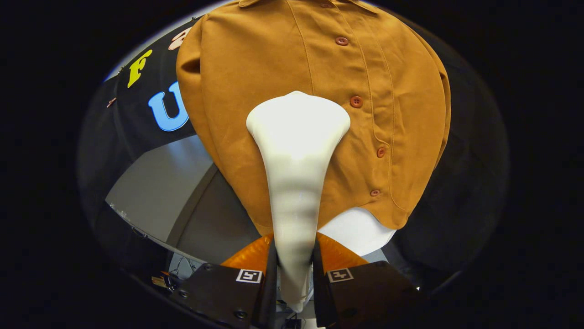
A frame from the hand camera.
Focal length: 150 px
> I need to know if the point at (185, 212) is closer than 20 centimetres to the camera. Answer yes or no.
yes
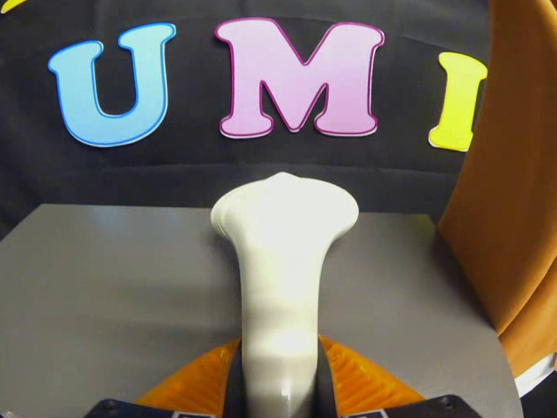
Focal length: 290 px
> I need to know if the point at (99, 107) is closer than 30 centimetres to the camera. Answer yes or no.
no
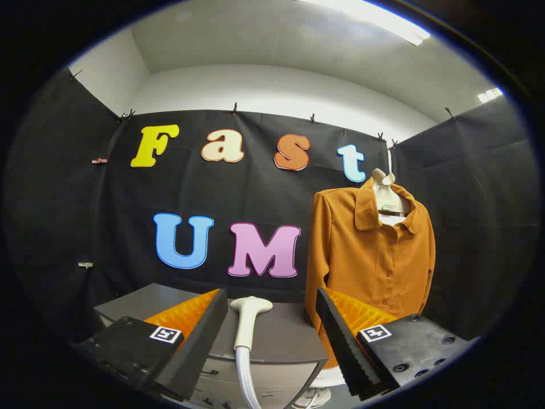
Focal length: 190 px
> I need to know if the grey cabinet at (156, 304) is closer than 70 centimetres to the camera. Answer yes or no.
yes
